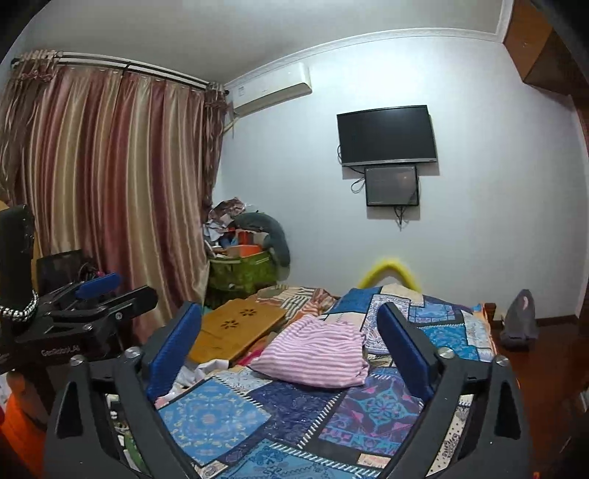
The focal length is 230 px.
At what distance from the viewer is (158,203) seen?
1.649 metres

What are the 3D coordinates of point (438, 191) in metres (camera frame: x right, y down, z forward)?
(1.088, -0.383, 1.344)

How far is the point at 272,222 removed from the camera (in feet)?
6.441

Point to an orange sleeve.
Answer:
(18, 424)

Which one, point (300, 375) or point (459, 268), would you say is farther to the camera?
point (459, 268)

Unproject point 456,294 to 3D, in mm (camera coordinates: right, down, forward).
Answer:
(1295, 383, 1367)

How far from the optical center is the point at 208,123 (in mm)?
2024

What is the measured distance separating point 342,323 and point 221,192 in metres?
2.106

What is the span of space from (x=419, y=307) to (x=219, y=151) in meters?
2.304

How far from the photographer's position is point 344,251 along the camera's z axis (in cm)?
181.2

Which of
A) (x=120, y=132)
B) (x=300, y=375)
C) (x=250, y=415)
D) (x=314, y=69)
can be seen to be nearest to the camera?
(x=250, y=415)

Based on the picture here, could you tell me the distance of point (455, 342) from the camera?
0.515 meters

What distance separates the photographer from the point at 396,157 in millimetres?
1402

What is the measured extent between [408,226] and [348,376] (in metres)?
1.369

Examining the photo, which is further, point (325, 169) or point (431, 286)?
point (325, 169)

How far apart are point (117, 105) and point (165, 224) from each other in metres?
1.153

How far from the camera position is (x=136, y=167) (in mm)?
1437

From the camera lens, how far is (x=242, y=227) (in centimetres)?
204.5
